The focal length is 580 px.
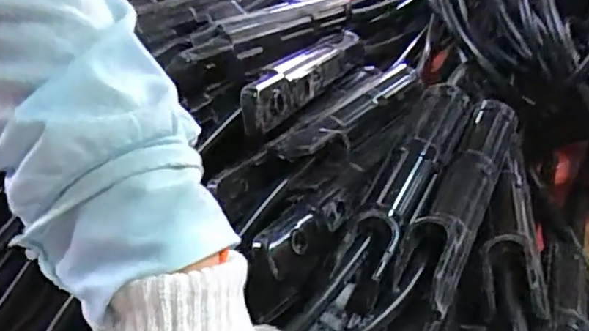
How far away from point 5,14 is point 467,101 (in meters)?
0.263

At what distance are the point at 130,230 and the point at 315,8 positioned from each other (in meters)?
0.250

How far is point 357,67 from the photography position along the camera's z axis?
1.364ft

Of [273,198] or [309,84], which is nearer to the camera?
[273,198]

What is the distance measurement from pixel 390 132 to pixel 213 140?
11.4 centimetres

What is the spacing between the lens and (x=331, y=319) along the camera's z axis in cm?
27.9

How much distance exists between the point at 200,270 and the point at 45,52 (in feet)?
0.298

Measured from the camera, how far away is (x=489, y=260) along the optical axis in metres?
0.302

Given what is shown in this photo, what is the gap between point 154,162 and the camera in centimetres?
18.7

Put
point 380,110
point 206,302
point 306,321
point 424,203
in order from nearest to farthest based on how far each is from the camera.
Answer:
point 206,302, point 306,321, point 424,203, point 380,110

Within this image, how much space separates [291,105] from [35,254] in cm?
15.4

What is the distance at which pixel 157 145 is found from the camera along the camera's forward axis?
18.9cm

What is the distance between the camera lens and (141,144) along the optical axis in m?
0.185

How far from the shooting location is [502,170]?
1.120 feet

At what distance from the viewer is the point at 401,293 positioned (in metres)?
0.281

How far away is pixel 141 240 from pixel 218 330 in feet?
0.122

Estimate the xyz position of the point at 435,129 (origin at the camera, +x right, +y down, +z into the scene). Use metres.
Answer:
(0.079, -0.020, 0.336)

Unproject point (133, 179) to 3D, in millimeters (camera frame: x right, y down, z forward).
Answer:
(-52, 5, 183)

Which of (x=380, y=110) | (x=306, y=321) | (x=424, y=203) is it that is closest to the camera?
(x=306, y=321)

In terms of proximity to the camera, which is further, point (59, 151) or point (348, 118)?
point (348, 118)

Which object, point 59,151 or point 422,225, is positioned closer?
point 59,151

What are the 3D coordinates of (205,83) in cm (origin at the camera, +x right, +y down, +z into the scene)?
(-4.7, -4.3, 29.8)

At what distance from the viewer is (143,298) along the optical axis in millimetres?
172
